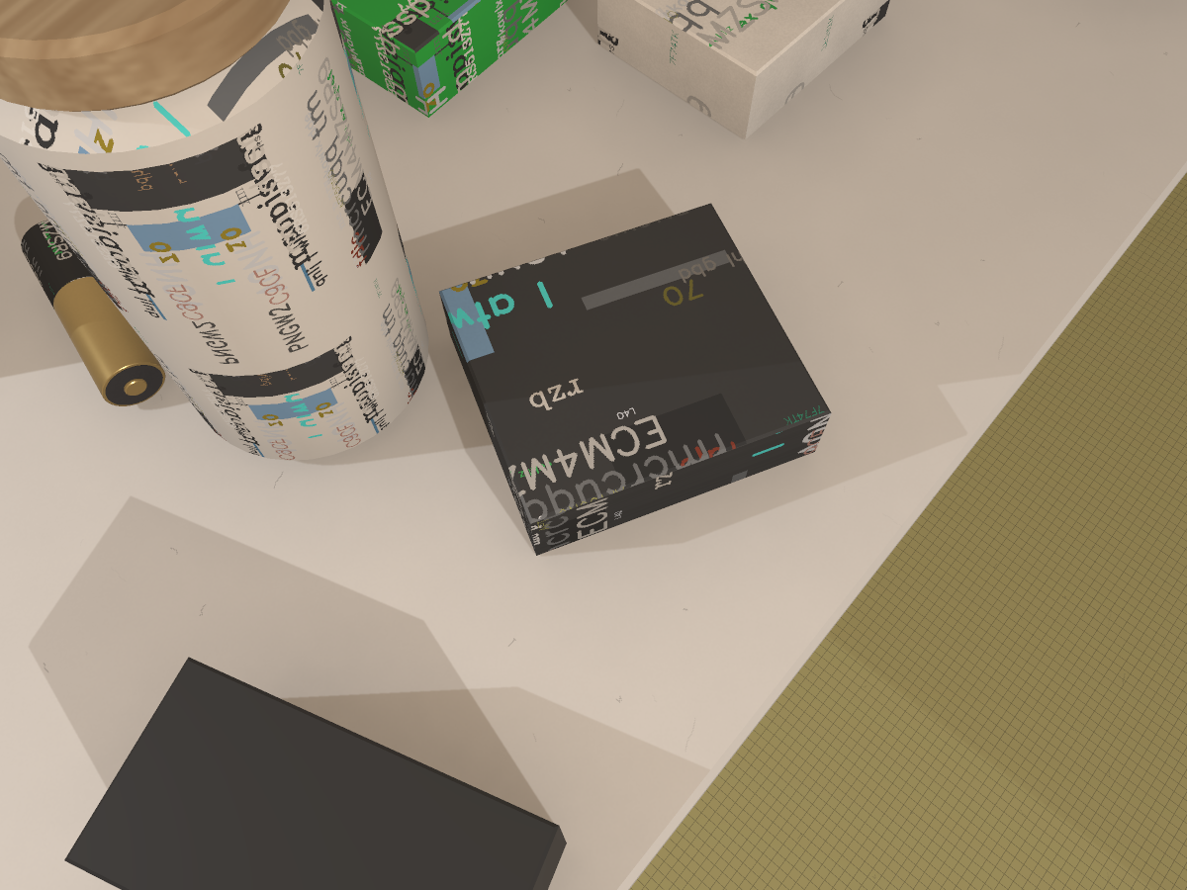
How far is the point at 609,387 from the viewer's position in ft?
0.883

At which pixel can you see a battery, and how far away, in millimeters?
[92,320], 289 millimeters

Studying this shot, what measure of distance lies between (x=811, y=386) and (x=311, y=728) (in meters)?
0.153

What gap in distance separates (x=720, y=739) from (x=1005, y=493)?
2.816 feet

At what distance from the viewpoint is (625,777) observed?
0.248 metres

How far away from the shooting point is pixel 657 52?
34.2 centimetres

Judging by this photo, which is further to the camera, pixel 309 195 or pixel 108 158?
pixel 309 195

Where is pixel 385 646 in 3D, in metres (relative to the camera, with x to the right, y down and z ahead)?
(-0.056, 0.054, 0.264)

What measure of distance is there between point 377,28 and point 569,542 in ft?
0.606

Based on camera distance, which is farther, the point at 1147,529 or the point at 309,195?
the point at 1147,529

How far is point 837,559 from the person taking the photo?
273 millimetres

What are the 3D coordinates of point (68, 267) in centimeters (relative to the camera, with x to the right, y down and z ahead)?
(-15.8, -5.4, 29.8)

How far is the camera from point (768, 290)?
0.314 metres

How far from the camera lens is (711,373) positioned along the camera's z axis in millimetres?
271

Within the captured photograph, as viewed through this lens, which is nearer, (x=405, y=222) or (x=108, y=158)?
(x=108, y=158)

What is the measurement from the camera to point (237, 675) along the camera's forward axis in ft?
0.855

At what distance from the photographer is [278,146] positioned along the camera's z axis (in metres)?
0.187

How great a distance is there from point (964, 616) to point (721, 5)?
772mm
